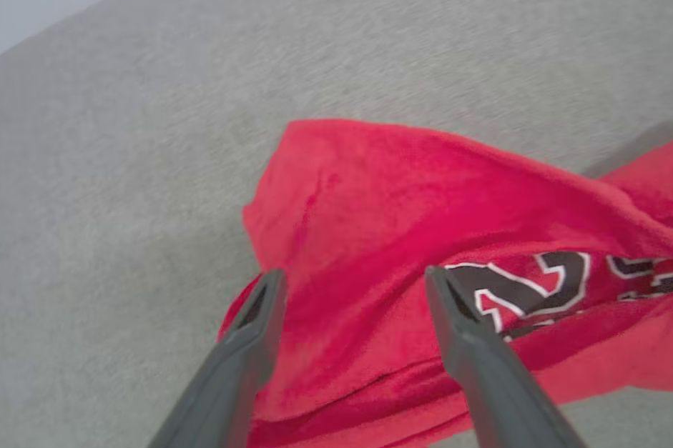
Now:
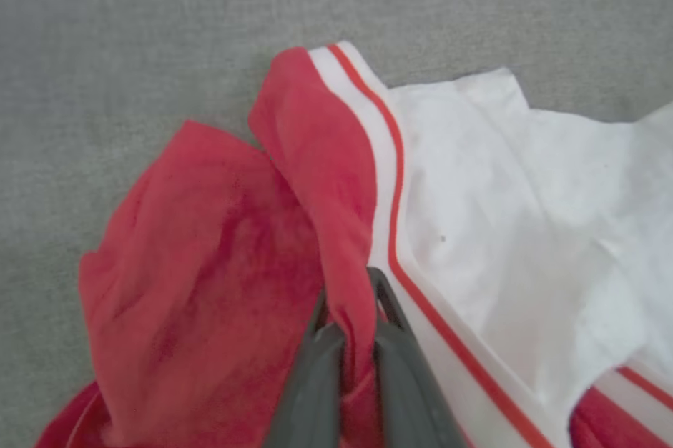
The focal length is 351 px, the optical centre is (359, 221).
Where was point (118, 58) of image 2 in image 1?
[251, 112]
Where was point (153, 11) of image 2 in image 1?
[266, 82]
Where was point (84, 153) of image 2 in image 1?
[240, 170]
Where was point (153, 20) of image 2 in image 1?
[267, 87]
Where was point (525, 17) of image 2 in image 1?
[508, 23]
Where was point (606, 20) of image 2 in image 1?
[576, 7]
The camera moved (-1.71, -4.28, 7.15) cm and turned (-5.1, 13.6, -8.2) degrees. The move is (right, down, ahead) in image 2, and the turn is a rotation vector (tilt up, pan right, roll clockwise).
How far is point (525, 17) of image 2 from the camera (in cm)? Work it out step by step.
In image 1: (508, 23)
Lens distortion: small
With the camera's turn undone = (508, 23) rotated by (5.1, -13.6, 8.2) degrees = (450, 15)
Parallax in x = 450 - 525 = -75 px
Pixels from centre = 450 - 359 = 91 px
Depth = (focal length * move right - pixels from centre * move ahead) / parallax = (351 * (-1.71) - 91 * 7.15) / (-75) = (-600.21 - 650.65) / (-75) = -1250.86 / (-75) = 16.7 cm
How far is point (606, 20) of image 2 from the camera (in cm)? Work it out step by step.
In image 1: (576, 7)
Lens distortion: too large to triangulate
Depth by eye ≈ 17.4 cm
